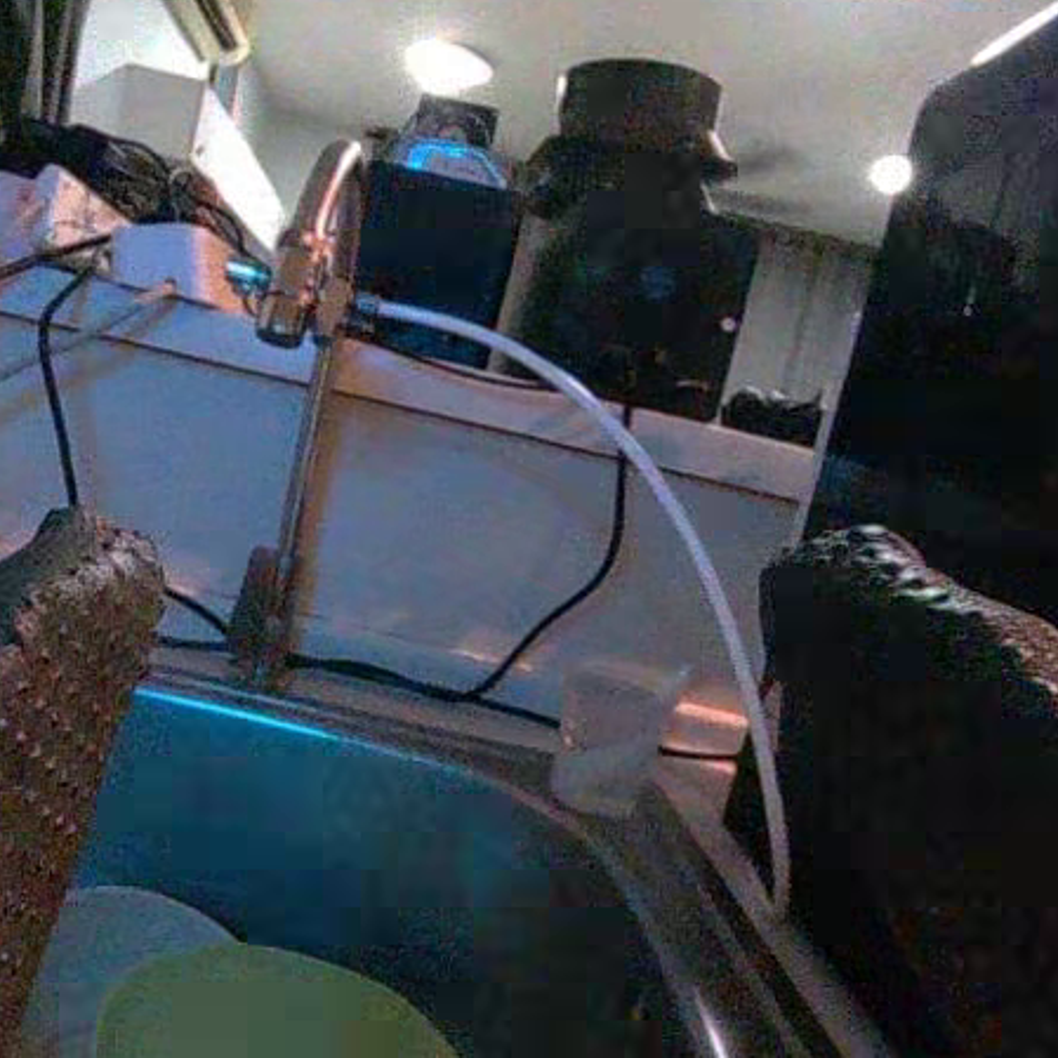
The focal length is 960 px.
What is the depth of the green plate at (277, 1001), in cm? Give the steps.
Physical size ≈ 16.3 cm
Edges: (107, 1001), (406, 1001)
Size in the image = 406 - 107 = 299 px
Distance from the camera = focal length × physical size / size in the image = 960 × 16.3 / 299 = 52.3 cm
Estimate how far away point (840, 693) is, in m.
0.089
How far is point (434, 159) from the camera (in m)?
0.739
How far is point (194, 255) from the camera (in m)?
0.611
